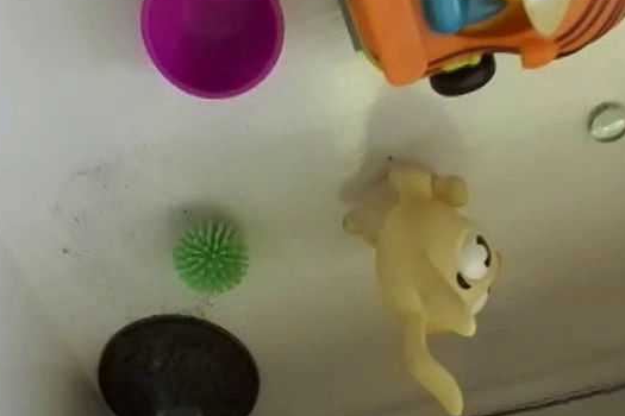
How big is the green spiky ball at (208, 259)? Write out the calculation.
Actual size ≈ 3.7 cm
Edge pixels: (177, 275), (243, 242)
Apparent size = √((243 - 177)² + (275 - 242)²) = 74 px
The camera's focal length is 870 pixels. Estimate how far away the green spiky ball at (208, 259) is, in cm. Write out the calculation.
Depth = focal length × actual size / apparent size = 870 × 3.7 / 74 = 43.5 cm
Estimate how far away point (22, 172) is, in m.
0.42
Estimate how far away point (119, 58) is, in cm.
38.4
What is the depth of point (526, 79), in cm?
38.6
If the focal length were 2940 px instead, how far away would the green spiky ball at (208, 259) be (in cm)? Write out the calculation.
Depth = focal length × actual size / apparent size = 2940 × 3.7 / 74 = 147.0 cm
